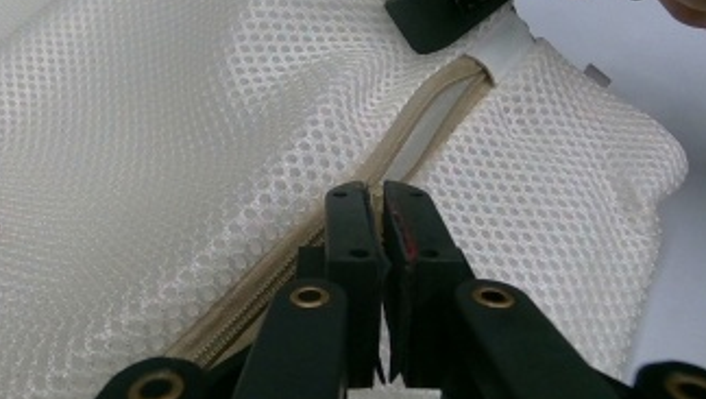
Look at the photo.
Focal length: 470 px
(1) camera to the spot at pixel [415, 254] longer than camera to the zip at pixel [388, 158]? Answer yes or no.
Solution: no
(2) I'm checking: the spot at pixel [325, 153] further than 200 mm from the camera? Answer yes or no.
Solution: no
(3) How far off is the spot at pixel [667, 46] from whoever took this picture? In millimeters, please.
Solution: 313
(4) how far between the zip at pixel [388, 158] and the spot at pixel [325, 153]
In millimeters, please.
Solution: 22
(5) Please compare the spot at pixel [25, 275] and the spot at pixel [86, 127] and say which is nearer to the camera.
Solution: spot at pixel [25, 275]
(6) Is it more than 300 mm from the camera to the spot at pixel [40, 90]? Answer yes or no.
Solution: no
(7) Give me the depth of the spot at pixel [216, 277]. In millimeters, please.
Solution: 105
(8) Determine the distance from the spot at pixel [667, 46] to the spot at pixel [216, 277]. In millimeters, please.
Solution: 333
